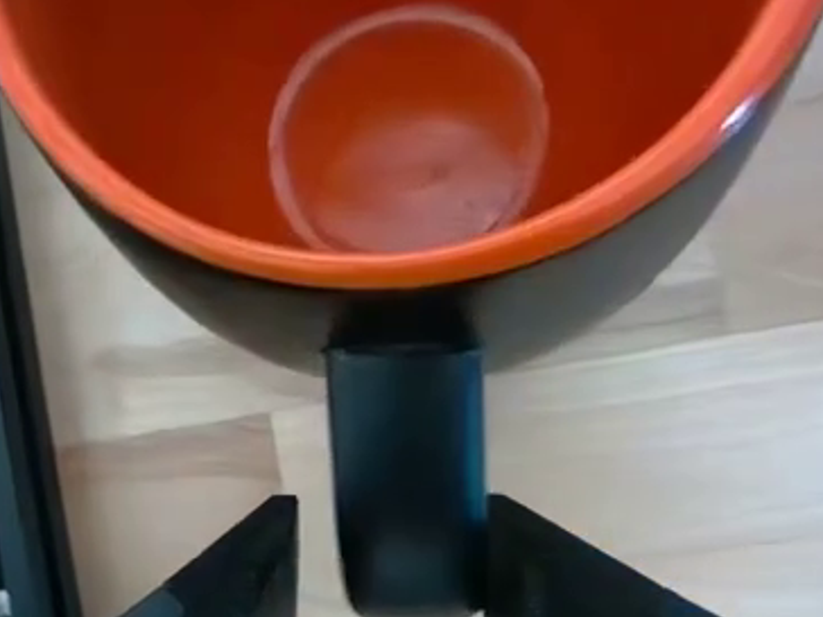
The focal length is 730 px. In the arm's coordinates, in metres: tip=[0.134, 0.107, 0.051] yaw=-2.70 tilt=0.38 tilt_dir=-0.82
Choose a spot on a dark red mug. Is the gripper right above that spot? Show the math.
Dark red mug: pixel (396, 168)
Going straight down, the gripper lands at: (383, 521)
Gap right in the image ≈ 0.002 m
Gap up in the image ≈ 0.064 m
Image right, in the arm's axes = (cos(yaw), sin(yaw)) = (cos(-2.70), sin(-2.70)) = (-0.904, -0.427)
Image up, in the arm's axes = (-sin(yaw), cos(yaw)) = (0.427, -0.904)
Move = gap right · image right + gap up · image up = 0.002 · (-0.904, -0.427) + 0.064 · (0.427, -0.904) = (0.026, -0.059) m
New position = tip + move = (0.134, 0.107) + (0.026, -0.059) = (0.160, 0.048) m
Length of the move = √(0.026² + (-0.059)²) = 0.064 m
Lined up (within 0.02 m)? 0.064 ≥ 0.02, so no
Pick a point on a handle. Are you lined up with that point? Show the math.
Handle: pixel (408, 401)
Going straight down, the gripper lands at: (383, 521)
Gap right in the image ≈ 0.004 m
Gap up in the image ≈ 0.017 m
Image right, in the arm's axes = (cos(yaw), sin(yaw)) = (cos(-2.70), sin(-2.70)) = (-0.904, -0.427)
Image up, in the arm's axes = (-sin(yaw), cos(yaw)) = (0.427, -0.904)
Move = gap right · image right + gap up · image up = 0.004 · (-0.904, -0.427) + 0.017 · (0.427, -0.904) = (0.004, -0.017) m
New position = tip + move = (0.134, 0.107) + (0.004, -0.017) = (0.138, 0.090) m
Length of the move = √(0.004² + (-0.017)²) = 0.017 m
Lined up (within 0.02 m)? 0.017 < 0.02, so yes
